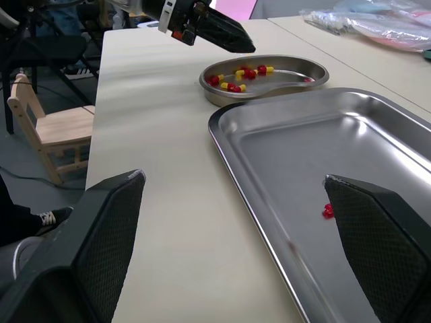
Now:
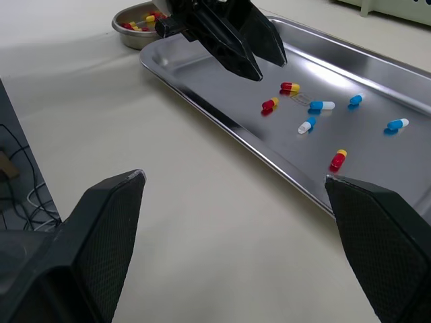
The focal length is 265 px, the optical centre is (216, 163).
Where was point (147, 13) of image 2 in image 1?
[239, 66]
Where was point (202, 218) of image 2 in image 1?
out of view
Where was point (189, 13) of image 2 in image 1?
moved
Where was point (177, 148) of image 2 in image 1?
[210, 236]
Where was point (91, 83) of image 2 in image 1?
[160, 135]
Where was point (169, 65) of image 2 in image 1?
[237, 131]
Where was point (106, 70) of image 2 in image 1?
[179, 123]
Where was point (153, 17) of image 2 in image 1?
[243, 72]
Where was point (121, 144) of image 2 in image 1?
[159, 213]
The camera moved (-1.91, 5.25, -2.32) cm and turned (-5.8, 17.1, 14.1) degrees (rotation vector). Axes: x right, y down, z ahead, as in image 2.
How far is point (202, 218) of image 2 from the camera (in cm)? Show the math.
Match in image 1: out of view, so can't triangulate
Depth by eye ≈ 16.8 cm
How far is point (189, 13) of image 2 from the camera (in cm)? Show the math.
Match in image 1: it moved, so can't triangulate
Depth by eye ≈ 19.9 cm
